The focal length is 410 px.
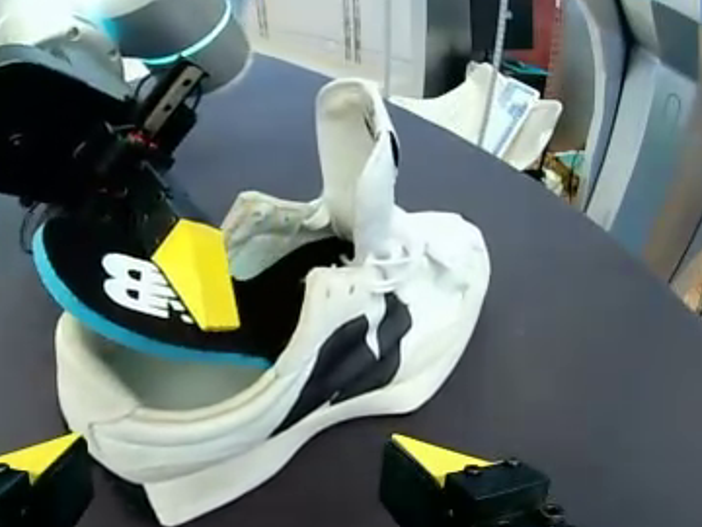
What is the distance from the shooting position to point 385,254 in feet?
0.65

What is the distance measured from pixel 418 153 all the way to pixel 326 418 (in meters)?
0.38

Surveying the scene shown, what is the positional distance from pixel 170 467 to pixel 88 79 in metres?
0.18

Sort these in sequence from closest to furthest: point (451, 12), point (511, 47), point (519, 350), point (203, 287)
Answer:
1. point (203, 287)
2. point (519, 350)
3. point (451, 12)
4. point (511, 47)

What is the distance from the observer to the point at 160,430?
0.13 meters

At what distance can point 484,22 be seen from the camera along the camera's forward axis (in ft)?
5.03

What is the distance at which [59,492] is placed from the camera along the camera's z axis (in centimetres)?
6.3

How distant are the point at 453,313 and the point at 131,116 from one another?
0.21 meters

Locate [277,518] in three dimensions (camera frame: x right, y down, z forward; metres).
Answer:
(-0.031, 0.133, 0.185)

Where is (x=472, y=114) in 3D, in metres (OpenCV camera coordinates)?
(0.492, -0.559, 1.470)

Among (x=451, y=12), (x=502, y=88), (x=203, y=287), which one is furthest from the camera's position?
(x=451, y=12)

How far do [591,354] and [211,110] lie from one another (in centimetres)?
60.7

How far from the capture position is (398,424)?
0.775 ft

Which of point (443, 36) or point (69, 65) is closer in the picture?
point (69, 65)

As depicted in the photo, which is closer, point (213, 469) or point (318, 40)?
point (213, 469)

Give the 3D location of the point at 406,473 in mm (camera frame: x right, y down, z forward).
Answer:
(16, 50, 91)

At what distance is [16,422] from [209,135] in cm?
44.1

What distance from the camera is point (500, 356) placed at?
282mm

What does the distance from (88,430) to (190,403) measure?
0.143 ft

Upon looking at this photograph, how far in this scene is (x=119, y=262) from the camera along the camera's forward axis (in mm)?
124

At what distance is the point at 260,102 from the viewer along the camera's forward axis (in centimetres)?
62.7

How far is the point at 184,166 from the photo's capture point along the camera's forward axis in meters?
0.46

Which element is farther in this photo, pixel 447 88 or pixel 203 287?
pixel 447 88
